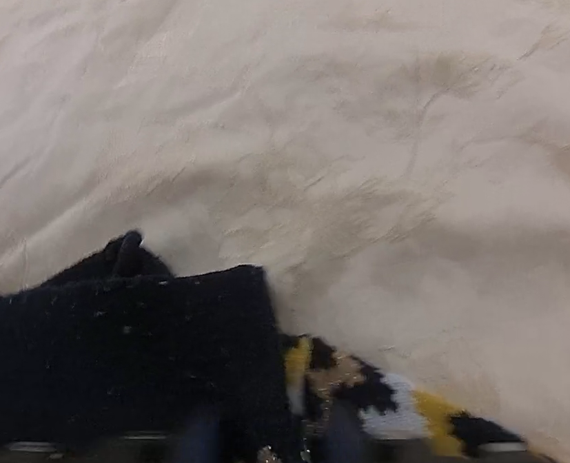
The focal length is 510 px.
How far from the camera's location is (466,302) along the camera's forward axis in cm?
18.4

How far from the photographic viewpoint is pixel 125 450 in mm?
85

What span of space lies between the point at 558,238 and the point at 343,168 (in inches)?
3.93

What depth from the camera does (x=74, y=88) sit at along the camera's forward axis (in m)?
0.30

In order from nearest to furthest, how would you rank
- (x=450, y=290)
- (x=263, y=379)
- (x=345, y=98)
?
1. (x=263, y=379)
2. (x=450, y=290)
3. (x=345, y=98)

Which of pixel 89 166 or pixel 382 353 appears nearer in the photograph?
pixel 382 353

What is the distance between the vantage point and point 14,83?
321 millimetres

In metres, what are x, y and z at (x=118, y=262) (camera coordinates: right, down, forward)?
(-0.064, 0.011, 0.190)

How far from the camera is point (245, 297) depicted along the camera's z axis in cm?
15.3

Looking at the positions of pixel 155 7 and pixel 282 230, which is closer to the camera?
pixel 282 230

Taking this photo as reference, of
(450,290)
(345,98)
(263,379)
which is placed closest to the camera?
(263,379)

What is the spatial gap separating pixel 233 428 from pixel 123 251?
0.09m

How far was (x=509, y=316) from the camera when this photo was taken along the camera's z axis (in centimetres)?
17.8

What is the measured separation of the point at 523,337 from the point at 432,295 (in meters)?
0.04

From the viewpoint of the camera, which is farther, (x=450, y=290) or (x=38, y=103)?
(x=38, y=103)

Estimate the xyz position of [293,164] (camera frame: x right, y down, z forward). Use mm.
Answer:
(4, -31, 235)

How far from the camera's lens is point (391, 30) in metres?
0.29

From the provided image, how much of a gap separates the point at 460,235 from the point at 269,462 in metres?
0.12

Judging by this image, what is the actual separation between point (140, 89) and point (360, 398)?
0.23m

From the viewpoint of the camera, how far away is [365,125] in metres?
0.24

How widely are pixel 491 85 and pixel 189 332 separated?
0.21 m

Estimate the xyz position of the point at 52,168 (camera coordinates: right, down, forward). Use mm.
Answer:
(-126, -37, 259)

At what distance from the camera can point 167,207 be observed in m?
0.23
